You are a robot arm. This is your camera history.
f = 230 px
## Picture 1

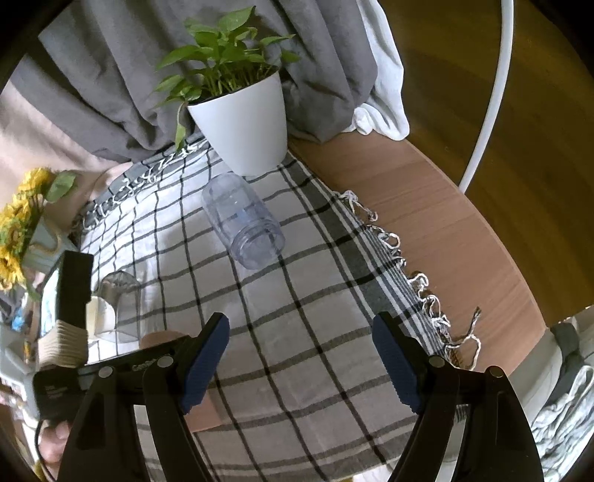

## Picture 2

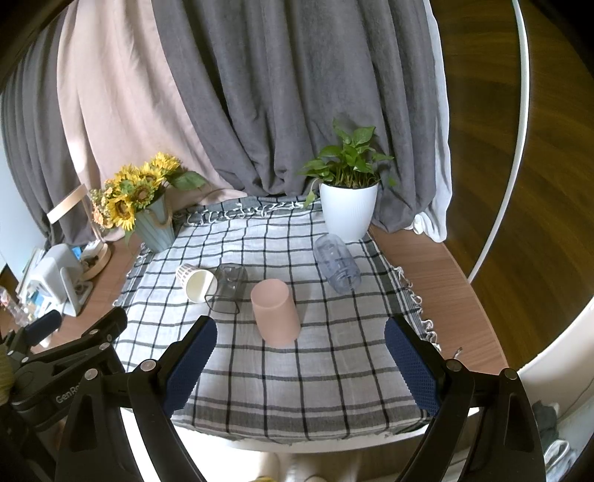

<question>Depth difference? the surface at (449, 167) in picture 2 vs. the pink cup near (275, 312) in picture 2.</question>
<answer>12.7 centimeters.</answer>
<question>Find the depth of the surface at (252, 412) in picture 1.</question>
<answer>18.5 centimeters.</answer>
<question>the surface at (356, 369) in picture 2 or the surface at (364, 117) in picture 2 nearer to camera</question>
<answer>The surface at (356, 369) in picture 2.</answer>
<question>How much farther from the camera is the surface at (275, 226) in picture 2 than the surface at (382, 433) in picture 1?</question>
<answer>48.4 centimeters.</answer>
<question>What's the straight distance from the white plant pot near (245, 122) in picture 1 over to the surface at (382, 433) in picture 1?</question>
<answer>39.0 centimeters.</answer>
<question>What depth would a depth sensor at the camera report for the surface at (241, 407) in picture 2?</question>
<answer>28.0 centimeters.</answer>
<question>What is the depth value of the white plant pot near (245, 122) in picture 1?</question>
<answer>25.8 centimeters.</answer>
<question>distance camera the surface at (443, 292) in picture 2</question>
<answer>41.0 centimeters.</answer>
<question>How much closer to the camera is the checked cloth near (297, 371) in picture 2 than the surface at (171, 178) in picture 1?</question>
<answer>7.8 centimeters.</answer>
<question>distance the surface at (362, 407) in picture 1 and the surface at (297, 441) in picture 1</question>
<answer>7.3 centimeters.</answer>
